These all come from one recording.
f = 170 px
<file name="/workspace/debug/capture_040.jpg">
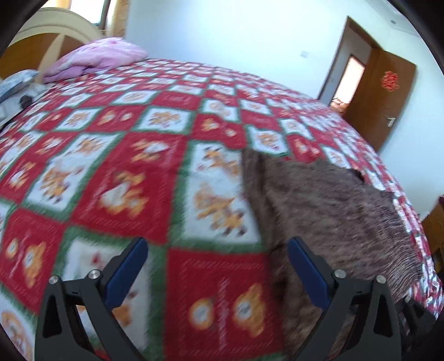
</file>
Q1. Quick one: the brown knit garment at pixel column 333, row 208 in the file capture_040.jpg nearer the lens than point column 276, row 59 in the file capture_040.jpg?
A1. yes

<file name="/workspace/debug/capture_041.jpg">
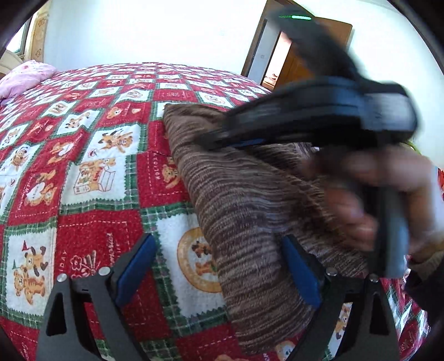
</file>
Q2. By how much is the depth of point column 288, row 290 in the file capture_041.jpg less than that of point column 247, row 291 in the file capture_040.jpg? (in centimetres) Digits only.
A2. 2.7

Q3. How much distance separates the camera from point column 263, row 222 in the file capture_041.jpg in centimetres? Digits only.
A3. 11.3

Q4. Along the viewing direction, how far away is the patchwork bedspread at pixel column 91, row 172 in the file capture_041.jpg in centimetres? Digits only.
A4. 13.7

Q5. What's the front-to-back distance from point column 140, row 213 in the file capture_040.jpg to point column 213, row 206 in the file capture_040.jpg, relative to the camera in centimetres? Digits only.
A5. 2.8

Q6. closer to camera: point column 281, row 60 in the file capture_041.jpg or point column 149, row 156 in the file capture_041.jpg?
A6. point column 149, row 156 in the file capture_041.jpg

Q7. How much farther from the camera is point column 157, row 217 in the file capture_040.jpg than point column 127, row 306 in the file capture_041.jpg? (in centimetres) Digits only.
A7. 6.0

